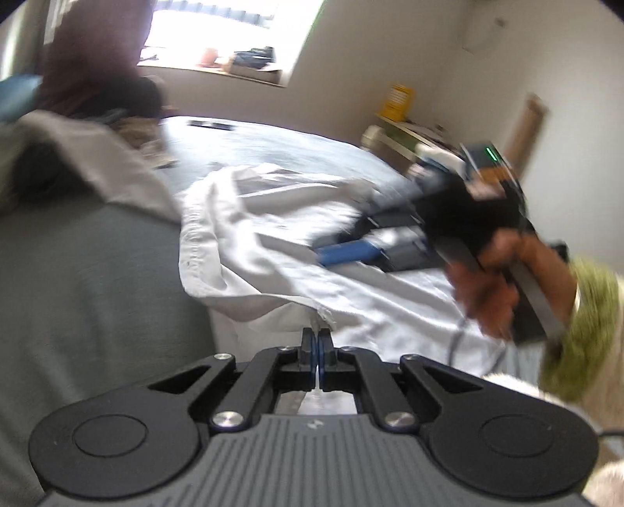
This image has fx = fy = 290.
how far away is the spot at (x=529, y=155) from the spot at (x=358, y=139)
In inches, please. Answer in a sentence.
That's roughly 47.6 inches.
Which is closer: the spot at (x=162, y=68), the spot at (x=338, y=64)? Answer in a sentence.
Pretty sure it's the spot at (x=162, y=68).
Find the distance between the spot at (x=459, y=380) and the camera. In inches, please. Answer in a sentence.
The spot at (x=459, y=380) sits about 3.1 inches away.
Give me the depth of the spot at (x=139, y=245). In inches, please. Tell me briefly.
Around 13.5 inches.
Which one is more distant from the lens: the spot at (x=348, y=312) or the spot at (x=529, y=155)? Answer in a sentence.
The spot at (x=529, y=155) is the farther one.
How far away does the spot at (x=358, y=139) sit from the point where this was shot? In inches, please. Tell me briefly.
About 76.4 inches from the camera.
